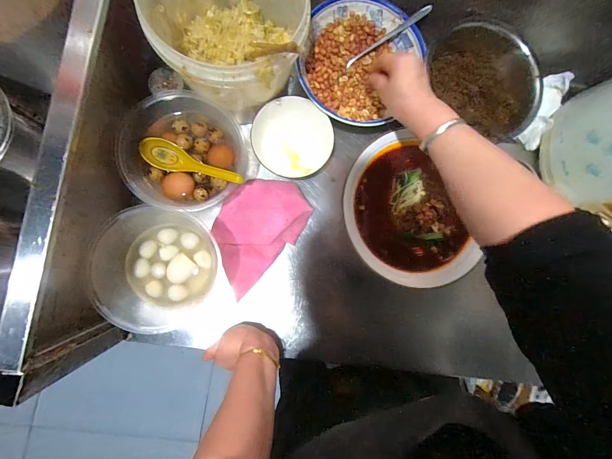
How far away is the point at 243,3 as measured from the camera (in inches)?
17.40

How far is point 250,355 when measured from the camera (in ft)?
1.33

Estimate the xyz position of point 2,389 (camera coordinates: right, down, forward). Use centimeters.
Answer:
(-28.1, 14.8, 26.8)

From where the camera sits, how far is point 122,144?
39.6 cm

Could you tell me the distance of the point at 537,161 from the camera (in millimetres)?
563

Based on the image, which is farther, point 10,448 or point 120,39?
point 10,448

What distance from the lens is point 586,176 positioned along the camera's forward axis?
1.555 ft

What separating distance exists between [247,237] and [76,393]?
115.1cm

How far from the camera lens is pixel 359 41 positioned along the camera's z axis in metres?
0.48

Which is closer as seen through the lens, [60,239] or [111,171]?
[60,239]

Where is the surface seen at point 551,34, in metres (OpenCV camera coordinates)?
(0.423, -0.335, 0.497)

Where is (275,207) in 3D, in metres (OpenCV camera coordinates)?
(-0.051, -0.037, 0.477)

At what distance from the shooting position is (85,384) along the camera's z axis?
1.11m

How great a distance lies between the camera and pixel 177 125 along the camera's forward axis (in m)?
0.44

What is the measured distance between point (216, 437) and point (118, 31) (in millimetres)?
482

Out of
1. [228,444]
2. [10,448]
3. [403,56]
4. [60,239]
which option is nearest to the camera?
[228,444]

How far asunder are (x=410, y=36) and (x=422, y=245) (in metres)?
0.34

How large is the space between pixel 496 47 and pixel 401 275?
1.378ft

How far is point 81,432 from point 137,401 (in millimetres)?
199

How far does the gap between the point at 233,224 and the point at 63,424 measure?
48.91 inches

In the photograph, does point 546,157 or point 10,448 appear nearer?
point 546,157

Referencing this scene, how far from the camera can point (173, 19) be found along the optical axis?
1.334 ft

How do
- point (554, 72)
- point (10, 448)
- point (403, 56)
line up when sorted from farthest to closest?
point (10, 448), point (554, 72), point (403, 56)
